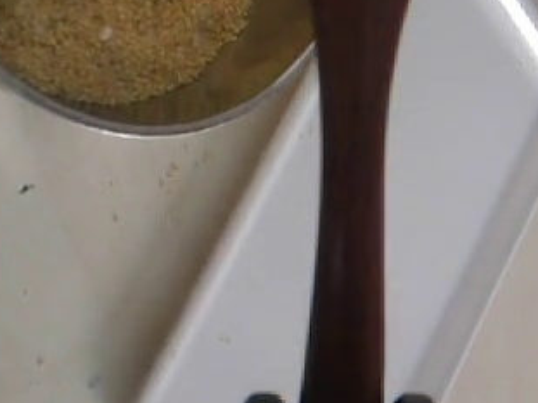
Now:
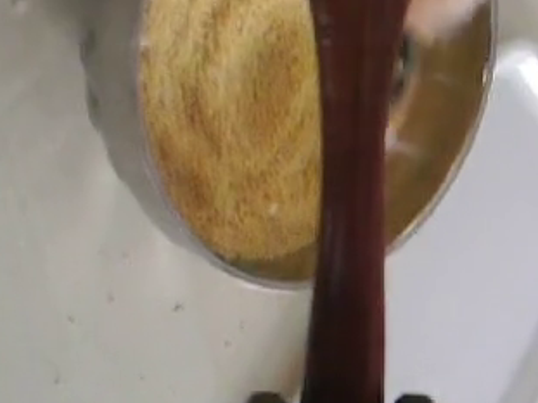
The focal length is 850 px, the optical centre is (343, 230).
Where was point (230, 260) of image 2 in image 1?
[50, 94]
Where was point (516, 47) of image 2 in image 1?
out of view
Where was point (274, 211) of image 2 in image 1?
[108, 37]
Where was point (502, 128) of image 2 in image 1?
out of view
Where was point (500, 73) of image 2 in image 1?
out of view
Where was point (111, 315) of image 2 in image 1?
out of view
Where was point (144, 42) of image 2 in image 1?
out of view
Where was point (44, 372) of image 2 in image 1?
out of view
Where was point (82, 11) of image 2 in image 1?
out of view
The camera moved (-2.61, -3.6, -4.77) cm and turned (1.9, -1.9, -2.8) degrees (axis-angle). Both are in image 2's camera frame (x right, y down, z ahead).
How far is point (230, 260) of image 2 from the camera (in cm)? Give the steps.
Match in image 1: (50, 94)
Lens distortion: small
With the camera's turn undone = (50, 94) rotated by (-1.9, 1.9, 2.8) degrees = (89, 111)
Shift in y = 111 − 260 = -149 px
Pixels from centre = 111 − 230 = -119 px
Depth = (focal length × move down − pixels from centre × move ahead) ÷ shift = (850 × (-3.6) − (-119) × (-4.77)) ÷ (-149) = (-3060 − 567.63) ÷ (-149) = -3627.63 ÷ (-149) = 24.3 cm
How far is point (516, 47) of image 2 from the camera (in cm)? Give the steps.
Match in image 1: out of view, so can't triangulate
Depth by eye ≈ 38.8 cm
